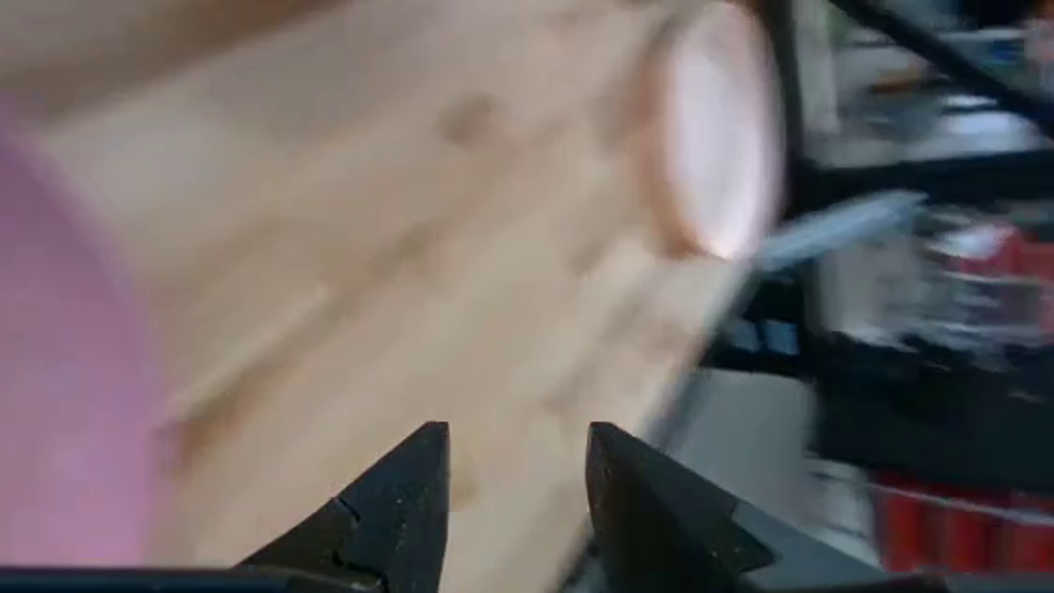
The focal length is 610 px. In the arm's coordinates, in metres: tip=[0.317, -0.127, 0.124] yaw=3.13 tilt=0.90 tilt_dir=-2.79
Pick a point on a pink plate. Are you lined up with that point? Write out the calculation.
Pink plate: pixel (17, 441)
Where the gripper would land if lowered vertically: (188, 386)
Gap right in the picture ≈ -0.046 m
Gap up in the picture ≈ -0.011 m
Picture right, in the arm's axes = (cos(yaw), sin(yaw)) = (cos(3.13), sin(3.13)) = (-1.000, 0.012)
Picture up, in the arm's axes = (-sin(yaw), cos(yaw)) = (-0.012, -1.000)
Move = gap right × picture right + gap up × picture up = -0.046 × (-1.000, 0.012) + (-0.011) × (-0.012, -1.000) = (0.046, 0.010) m
Goal = tip + move = (0.317, -0.127) + (0.046, 0.010) = (0.363, -0.117) m
Distance to move = √(0.046² + 0.010²) = 0.047 m
Lined up (within 0.02 m)? 0.047 ≥ 0.02, so no
